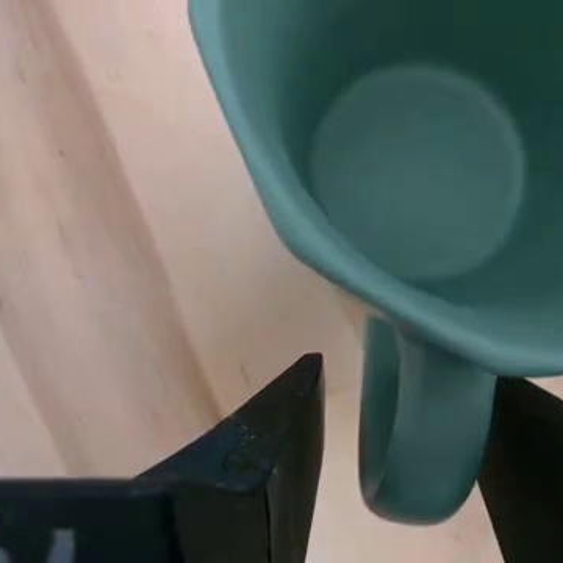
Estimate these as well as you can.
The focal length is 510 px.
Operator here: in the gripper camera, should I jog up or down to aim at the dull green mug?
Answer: up
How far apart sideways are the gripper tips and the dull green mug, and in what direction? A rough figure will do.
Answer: right: 4 centimeters
